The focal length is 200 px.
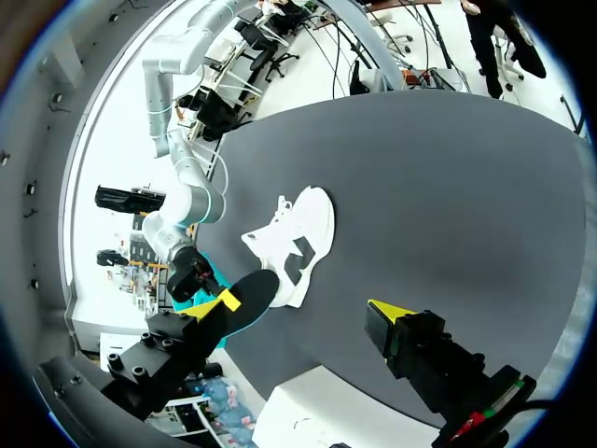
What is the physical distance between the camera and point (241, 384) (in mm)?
1809

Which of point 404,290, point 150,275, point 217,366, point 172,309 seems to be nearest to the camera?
point 404,290

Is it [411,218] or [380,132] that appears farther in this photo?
[380,132]

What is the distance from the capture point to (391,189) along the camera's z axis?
34.8cm

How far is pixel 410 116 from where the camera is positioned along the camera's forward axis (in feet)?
1.067

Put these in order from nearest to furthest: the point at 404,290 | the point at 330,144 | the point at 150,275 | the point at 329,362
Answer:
the point at 404,290
the point at 329,362
the point at 330,144
the point at 150,275

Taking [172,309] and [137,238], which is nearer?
[137,238]

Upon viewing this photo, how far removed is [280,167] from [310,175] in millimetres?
140

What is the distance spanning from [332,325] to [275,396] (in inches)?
7.71

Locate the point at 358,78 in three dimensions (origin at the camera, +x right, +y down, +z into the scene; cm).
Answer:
(35.3, -85.5, 84.1)

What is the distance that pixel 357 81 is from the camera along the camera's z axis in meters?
0.824

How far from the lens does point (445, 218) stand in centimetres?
26.8

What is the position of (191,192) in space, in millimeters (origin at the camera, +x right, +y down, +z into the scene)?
(-258, -89, 431)

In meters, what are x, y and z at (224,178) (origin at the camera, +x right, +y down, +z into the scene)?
(-0.358, -0.248, 0.907)

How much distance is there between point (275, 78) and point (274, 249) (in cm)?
324.3

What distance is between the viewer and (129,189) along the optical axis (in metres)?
2.180

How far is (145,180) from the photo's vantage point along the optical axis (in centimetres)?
234.5

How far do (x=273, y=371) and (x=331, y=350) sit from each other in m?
0.235

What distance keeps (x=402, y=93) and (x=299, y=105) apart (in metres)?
1.894

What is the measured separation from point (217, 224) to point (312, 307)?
62.1 cm

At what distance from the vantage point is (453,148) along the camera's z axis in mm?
260

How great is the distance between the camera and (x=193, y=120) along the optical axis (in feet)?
7.725

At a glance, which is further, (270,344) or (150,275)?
(150,275)
